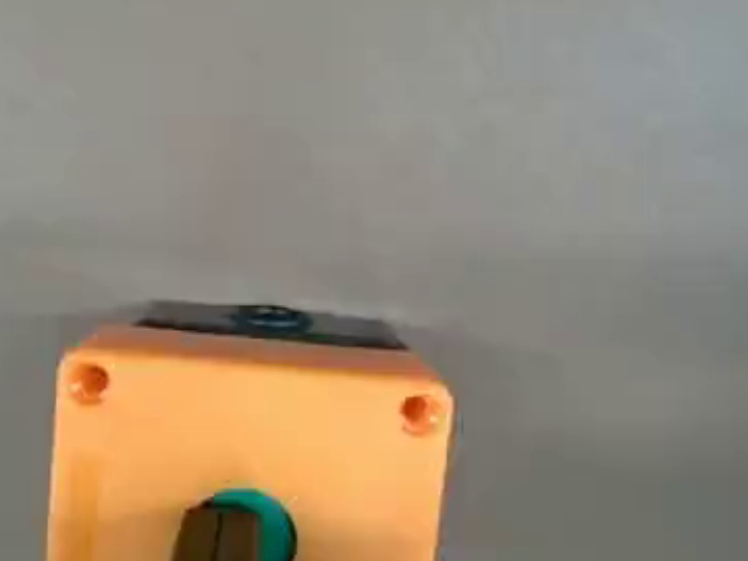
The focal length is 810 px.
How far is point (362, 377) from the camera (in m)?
0.152
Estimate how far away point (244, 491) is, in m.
0.152
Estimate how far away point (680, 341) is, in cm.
23.1
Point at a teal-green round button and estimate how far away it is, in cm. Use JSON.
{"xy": [275, 520], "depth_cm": 15.2}
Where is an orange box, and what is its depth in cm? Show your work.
Pixel: (173, 416)
Edges: (53, 480), (442, 490)
Size in the image = √((442 - 53)² + (490 - 480)²) = 389 px
Real size ≈ 7.4 cm
Depth = focal length × real size / size in the image = 810 × 7.4 / 389 = 15.4 cm
